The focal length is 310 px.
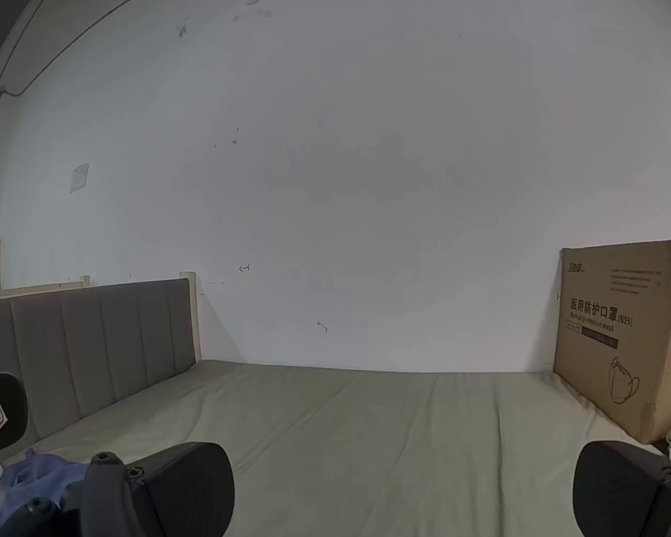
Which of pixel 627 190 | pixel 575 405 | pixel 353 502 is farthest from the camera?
pixel 627 190

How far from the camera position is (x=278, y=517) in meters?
0.373

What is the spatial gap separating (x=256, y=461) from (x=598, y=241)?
53.82 inches

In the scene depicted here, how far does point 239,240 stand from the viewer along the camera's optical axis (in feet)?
4.034

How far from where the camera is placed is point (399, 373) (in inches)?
41.08

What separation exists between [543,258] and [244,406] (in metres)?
1.144

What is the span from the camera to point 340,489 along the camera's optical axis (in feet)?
1.451

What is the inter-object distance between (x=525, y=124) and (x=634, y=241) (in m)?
0.691

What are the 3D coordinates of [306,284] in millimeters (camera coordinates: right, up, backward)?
(-111, -61, -1167)

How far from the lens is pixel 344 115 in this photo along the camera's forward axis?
3.716 feet

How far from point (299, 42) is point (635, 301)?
1.607 meters

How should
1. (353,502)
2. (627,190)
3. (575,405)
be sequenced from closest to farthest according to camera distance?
(353,502) → (575,405) → (627,190)

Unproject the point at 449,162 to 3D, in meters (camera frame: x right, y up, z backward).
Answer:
(0.405, 0.407, -1.045)

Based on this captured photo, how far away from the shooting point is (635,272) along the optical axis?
50.8 centimetres

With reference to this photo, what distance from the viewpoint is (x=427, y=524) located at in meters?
0.334

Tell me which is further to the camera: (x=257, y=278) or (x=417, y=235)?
(x=257, y=278)

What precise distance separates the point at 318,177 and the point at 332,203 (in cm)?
11.8

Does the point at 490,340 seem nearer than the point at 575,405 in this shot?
No

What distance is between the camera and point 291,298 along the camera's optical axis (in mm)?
1180

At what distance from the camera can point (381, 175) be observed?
1102 millimetres

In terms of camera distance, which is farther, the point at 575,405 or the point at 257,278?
the point at 257,278

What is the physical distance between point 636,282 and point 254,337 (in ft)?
4.322

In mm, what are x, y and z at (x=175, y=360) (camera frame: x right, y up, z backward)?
(-646, -336, -1082)
